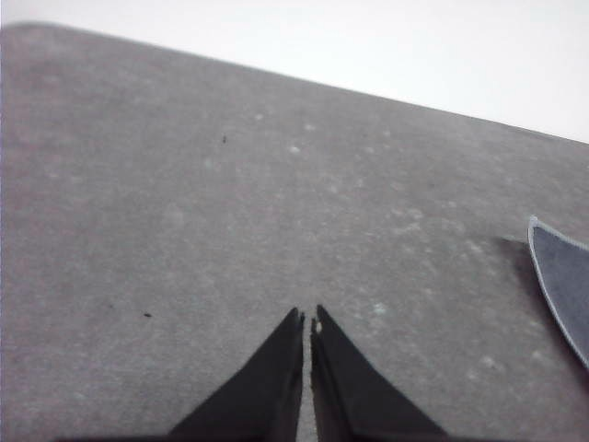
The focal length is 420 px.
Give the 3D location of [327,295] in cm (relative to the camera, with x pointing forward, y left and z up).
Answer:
(29.7, -1.5, -5.3)

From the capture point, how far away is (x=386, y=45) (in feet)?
2.202

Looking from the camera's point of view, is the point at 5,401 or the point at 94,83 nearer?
the point at 5,401

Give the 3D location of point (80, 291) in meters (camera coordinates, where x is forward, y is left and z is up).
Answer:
(0.251, 0.135, -0.043)

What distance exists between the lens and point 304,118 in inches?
21.98

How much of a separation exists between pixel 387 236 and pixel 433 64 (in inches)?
17.07

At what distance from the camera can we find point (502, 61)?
685 millimetres

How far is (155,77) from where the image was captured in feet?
1.820

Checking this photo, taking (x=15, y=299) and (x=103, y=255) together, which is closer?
(x=15, y=299)

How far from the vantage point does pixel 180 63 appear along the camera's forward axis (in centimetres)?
62.1

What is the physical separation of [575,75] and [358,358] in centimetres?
79.2

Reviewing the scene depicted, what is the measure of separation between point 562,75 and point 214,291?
70.6 cm

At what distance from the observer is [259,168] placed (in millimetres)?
423

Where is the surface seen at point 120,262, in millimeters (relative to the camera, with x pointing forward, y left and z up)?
(277, 123, -28)

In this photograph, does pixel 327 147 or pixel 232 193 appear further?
pixel 327 147

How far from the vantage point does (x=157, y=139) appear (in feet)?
1.388

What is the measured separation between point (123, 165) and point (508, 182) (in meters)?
0.451

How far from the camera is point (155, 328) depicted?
0.242 metres

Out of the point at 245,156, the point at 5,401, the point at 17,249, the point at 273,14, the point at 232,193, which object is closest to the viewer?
the point at 5,401

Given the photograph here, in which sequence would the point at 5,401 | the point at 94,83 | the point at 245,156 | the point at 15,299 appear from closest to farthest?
the point at 5,401 < the point at 15,299 < the point at 245,156 < the point at 94,83

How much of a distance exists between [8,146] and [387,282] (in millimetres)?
334

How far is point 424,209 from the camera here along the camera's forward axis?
16.93 inches

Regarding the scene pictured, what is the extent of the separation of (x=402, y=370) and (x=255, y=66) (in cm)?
56.9
